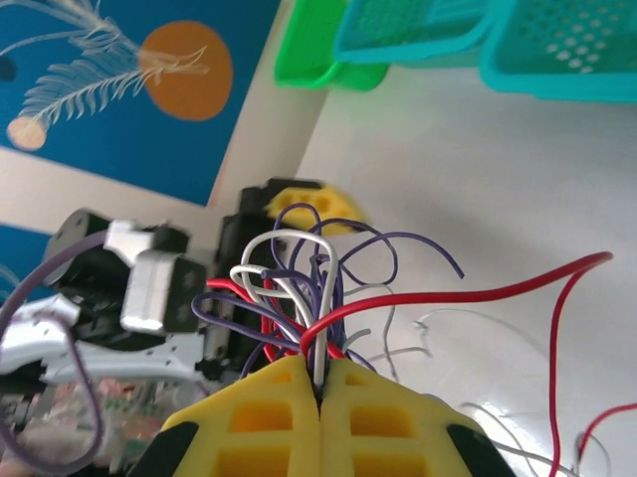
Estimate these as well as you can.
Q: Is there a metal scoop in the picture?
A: No, there is no metal scoop in view.
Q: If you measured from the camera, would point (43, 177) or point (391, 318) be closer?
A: Point (391, 318) is nearer the lens.
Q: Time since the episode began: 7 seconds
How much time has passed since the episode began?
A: 7 seconds
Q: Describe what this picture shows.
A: A yellow gripper holds a tangle of purple, white and red wires above a white surface, with green and teal baskets at the top and another robot arm on the left.
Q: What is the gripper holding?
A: A bundle of tangled wires
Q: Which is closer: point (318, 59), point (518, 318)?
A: Point (518, 318).
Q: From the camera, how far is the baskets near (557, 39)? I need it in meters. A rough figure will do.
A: 0.30 m from the camera.
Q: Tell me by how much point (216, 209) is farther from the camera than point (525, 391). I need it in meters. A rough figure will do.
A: Around 0.47 m deeper.
